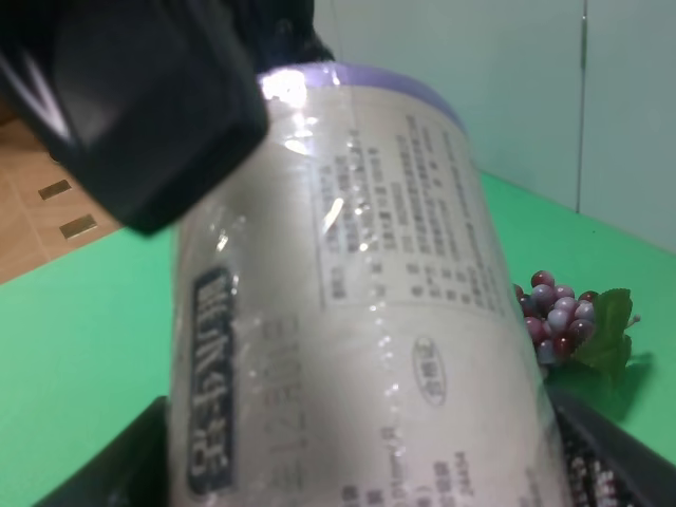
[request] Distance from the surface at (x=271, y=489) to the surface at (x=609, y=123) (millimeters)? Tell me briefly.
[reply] Measured in 3D, the distance from the surface at (x=609, y=123) to the surface at (x=271, y=489) is 577 millimeters.
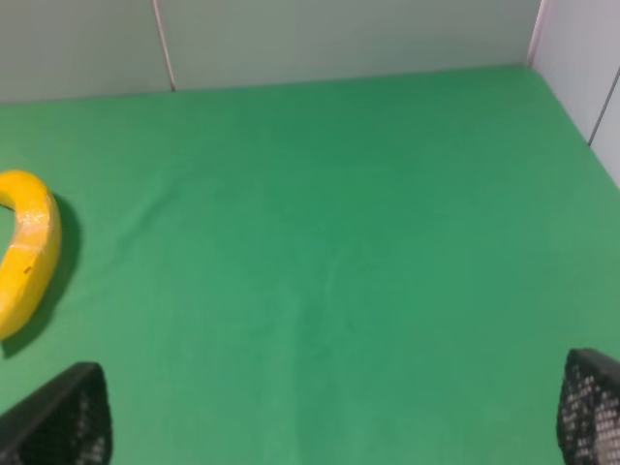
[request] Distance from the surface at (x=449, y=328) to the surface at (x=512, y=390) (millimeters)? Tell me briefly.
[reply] Measured in 3D, the distance from the surface at (x=512, y=390) to the surface at (x=449, y=328) is 61 millimeters.
